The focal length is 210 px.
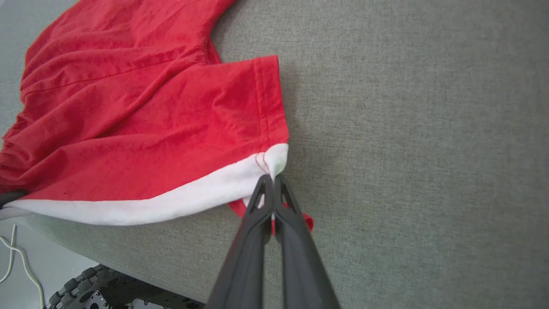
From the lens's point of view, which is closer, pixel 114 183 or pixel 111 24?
pixel 114 183

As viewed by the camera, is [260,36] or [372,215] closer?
[372,215]

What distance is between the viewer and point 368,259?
14.2 centimetres

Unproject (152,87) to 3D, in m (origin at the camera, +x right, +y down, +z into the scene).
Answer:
(-0.107, -0.074, 0.183)

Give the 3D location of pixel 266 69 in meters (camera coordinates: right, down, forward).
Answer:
(-0.006, -0.078, 0.162)

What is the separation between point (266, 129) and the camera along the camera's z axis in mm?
158

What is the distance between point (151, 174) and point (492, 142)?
0.823ft

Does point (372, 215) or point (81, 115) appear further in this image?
point (81, 115)

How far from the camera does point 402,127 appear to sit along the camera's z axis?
0.497 feet

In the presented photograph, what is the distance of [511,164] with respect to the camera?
13.4 centimetres

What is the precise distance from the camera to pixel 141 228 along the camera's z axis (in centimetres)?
17.0

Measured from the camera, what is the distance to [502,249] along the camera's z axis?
0.128m

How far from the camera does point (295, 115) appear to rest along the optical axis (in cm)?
16.8

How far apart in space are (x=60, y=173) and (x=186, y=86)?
0.459 ft

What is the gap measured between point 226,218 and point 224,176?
0.038m

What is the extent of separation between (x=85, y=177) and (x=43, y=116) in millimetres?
76

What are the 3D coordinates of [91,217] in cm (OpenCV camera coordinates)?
(-14.8, 3.7, 16.7)

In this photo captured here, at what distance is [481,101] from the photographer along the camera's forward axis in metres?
0.145

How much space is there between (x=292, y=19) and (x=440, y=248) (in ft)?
0.718

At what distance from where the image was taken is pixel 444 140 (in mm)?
145

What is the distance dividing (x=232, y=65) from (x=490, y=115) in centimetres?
19.1
